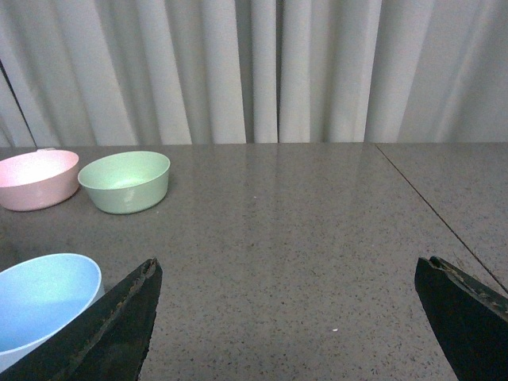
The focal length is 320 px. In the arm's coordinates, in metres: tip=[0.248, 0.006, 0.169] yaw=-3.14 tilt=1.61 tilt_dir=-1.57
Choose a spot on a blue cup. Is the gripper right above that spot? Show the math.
Blue cup: at (44, 298)
Going straight down, the gripper lands: below the image
Error right in the image ≈ -0.163 m
Error up in the image ≈ 0.085 m
Image right, in the arm's axes = (cos(yaw), sin(yaw)) = (cos(-3.14), sin(-3.14)) = (-1.000, -0.002)
Image up, in the arm's axes = (-sin(yaw), cos(yaw)) = (0.002, -1.000)
Move = error right * image right + error up * image up = -0.163 * (-1.000, -0.002) + 0.085 * (0.002, -1.000) = (0.163, -0.085) m
Target = tip + move = (0.248, 0.006) + (0.163, -0.085) = (0.411, -0.079) m
Distance to move = sqrt(0.163^2 + (-0.085)^2) = 0.184 m
Lined up (within 0.02 m)? 0.184 >= 0.02, so no
